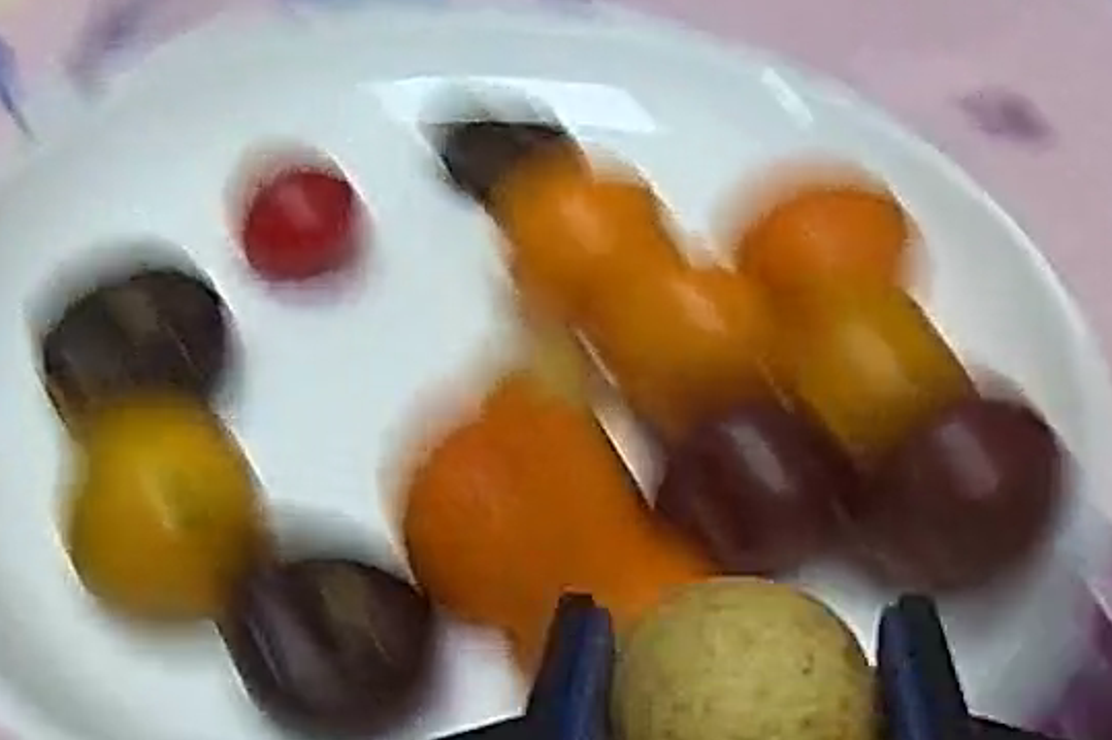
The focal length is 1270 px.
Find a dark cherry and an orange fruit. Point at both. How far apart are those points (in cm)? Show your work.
Dark cherry: pixel (762, 489), depth ~ 21.7 cm
Orange fruit: pixel (832, 227), depth ~ 27.5 cm
Difference across the image ~ 5.2 cm
Depth difference = 27.5 - 21.7 = 5.8 cm
Straight-line distance = sqrt(difference across the image**2 + depth difference**2) = sqrt(5.2**2 + 5.8**2) = 7.8 cm
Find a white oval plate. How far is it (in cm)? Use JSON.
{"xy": [133, 720], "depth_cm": 18.5}
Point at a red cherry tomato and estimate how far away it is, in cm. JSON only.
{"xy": [304, 219], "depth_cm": 27.1}
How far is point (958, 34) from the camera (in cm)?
44.2
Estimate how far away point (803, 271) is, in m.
0.271
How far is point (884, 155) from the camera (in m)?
0.324
